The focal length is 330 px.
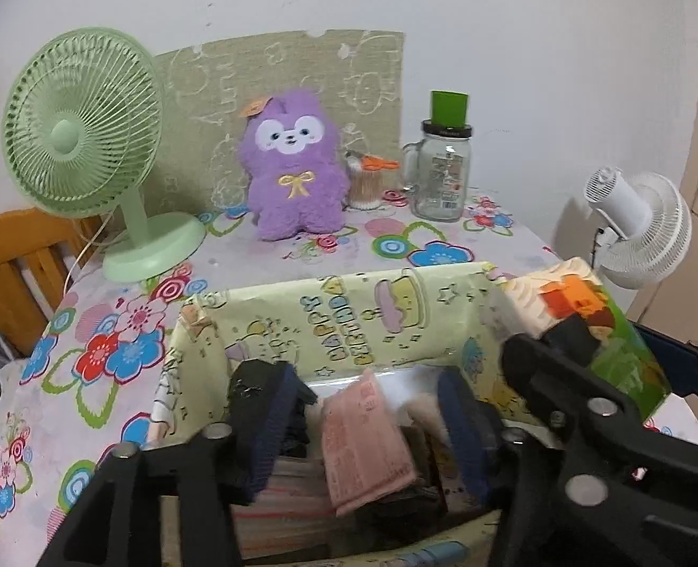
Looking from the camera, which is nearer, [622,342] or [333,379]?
[622,342]

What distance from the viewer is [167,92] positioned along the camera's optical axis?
38.8 cm

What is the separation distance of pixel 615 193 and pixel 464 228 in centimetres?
36.8

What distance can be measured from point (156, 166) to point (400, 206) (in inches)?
16.32

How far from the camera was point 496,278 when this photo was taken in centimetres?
18.9

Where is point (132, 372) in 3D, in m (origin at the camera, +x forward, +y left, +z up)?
(0.250, 0.204, -0.082)

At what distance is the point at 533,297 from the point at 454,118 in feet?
1.199

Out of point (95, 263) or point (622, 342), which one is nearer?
point (622, 342)

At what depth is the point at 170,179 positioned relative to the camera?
0.474 metres

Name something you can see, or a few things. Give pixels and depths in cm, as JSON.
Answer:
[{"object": "fabric basket", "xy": [339, 317], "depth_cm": 19.9}, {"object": "folded pink cloth", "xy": [366, 439], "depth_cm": 13.9}]

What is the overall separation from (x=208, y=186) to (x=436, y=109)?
0.378 m

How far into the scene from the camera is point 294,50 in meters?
0.399

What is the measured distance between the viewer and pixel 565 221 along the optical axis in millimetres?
693

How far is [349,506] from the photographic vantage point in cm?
11.0

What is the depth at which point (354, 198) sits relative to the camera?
1.608 feet

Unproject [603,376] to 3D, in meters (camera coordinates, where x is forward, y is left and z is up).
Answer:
(0.075, -0.078, -0.029)

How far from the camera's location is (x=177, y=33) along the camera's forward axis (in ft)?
1.097
